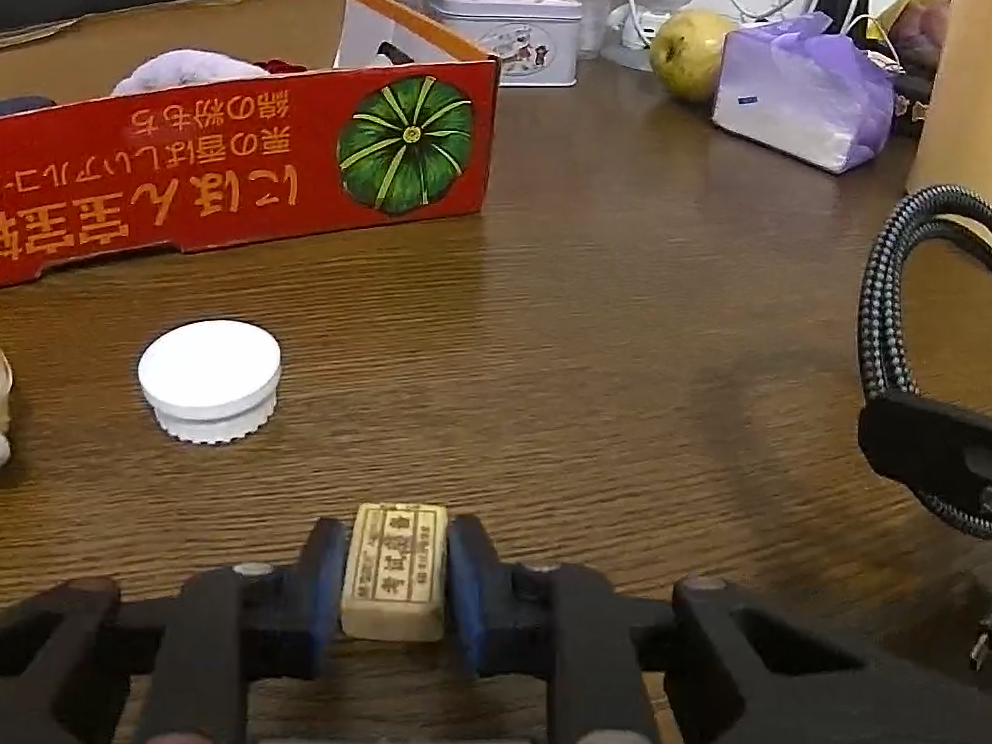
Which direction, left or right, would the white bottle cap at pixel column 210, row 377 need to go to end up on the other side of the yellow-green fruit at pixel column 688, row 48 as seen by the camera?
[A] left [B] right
[B] right
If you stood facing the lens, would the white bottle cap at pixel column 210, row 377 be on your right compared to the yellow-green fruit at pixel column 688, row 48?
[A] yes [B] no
[A] yes
